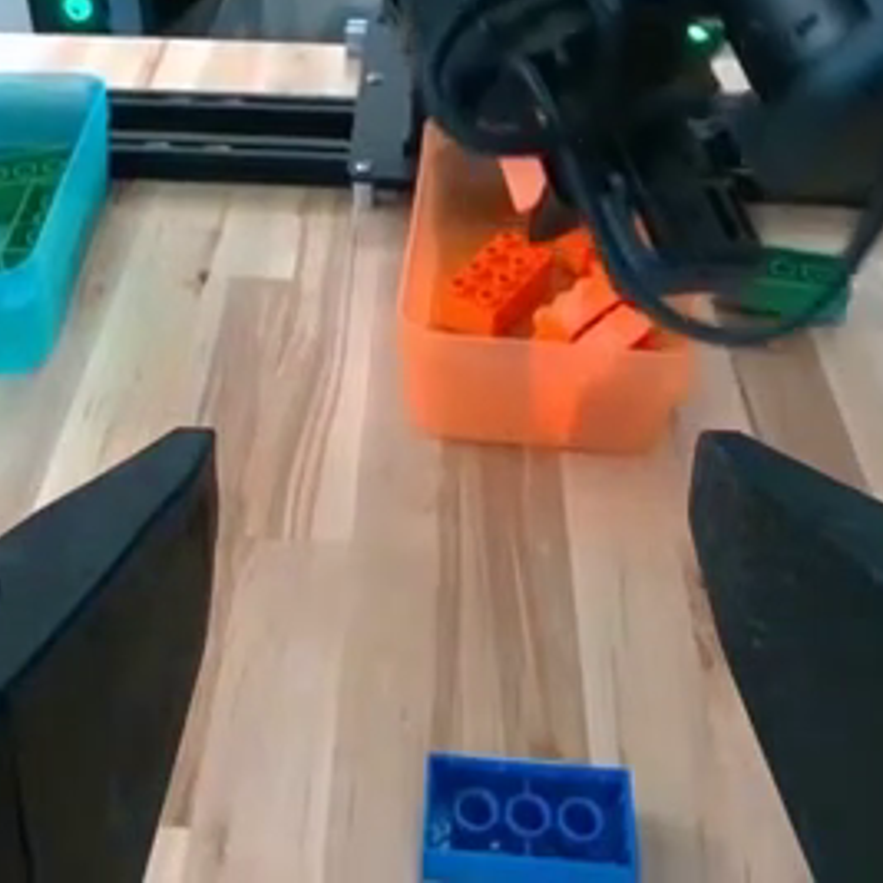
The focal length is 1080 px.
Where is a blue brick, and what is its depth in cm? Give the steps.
Location: (527, 821)
Edge pixels: (424, 818), (633, 818)
Size in pixels = 633 − 424 = 209 px
Actual size ≈ 6.4 cm
Distance = focal length × actual size ÷ size in pixels = 1080 × 6.4 ÷ 209 = 33.1 cm
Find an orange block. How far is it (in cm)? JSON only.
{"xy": [497, 286], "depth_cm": 51.8}
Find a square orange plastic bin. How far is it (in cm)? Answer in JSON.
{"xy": [497, 388], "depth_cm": 45.0}
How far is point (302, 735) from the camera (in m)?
0.370
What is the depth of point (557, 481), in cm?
46.2
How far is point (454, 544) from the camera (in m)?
0.434
